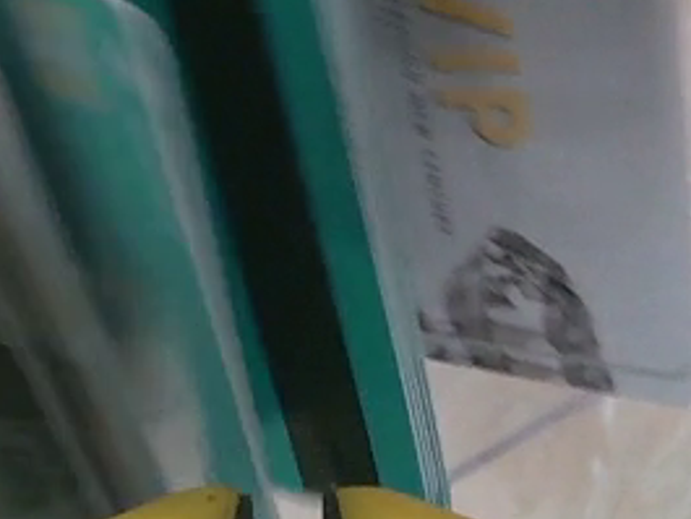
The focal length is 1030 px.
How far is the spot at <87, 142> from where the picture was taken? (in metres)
Approximately 0.110 m.
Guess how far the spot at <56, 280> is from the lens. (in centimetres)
10.7 cm or so.
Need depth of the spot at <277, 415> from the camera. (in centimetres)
About 14.0 cm.
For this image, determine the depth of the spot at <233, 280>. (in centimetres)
It's roughly 12.7 cm from the lens.
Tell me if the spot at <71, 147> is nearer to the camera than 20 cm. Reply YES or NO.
YES
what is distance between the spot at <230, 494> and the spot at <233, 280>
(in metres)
It's about 0.041 m.
